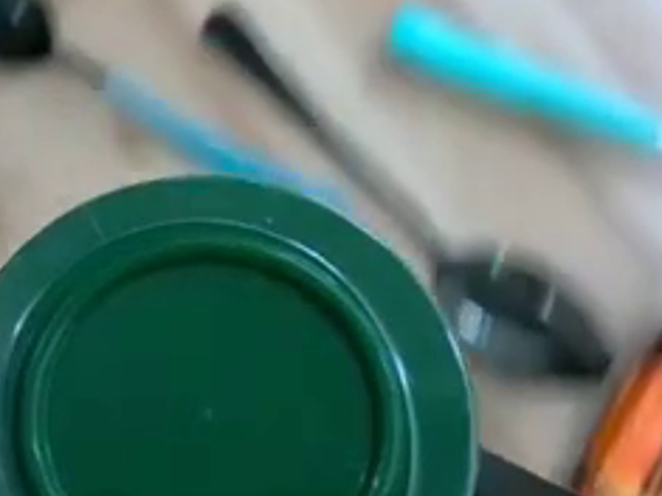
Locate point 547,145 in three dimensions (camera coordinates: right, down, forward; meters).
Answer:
(0.082, -0.039, 0.393)

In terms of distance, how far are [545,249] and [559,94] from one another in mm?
60

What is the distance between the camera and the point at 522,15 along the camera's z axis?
1.345 feet

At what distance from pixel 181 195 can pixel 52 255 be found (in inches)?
0.49

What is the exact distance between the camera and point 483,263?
36.4cm

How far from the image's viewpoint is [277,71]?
38.3 centimetres

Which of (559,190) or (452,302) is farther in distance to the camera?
(559,190)

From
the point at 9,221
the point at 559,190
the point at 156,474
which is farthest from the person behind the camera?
the point at 559,190

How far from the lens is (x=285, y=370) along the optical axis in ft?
0.249

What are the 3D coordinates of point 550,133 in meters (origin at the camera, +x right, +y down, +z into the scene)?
(0.083, -0.044, 0.395)

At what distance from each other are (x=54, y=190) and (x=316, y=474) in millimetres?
302

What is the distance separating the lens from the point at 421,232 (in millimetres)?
372

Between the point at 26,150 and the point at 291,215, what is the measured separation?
0.986ft

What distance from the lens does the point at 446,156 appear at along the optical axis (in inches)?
15.14

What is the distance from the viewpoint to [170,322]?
76 mm

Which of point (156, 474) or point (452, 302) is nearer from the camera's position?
point (156, 474)

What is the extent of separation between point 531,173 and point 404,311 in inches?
12.47

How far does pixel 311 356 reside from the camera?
7.7cm

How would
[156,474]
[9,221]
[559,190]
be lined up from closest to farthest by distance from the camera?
[156,474] < [9,221] < [559,190]

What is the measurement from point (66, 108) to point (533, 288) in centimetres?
19.1

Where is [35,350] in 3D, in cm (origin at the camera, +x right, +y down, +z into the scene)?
(-2.4, 0.8, 7.3)

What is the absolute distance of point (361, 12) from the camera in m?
0.399
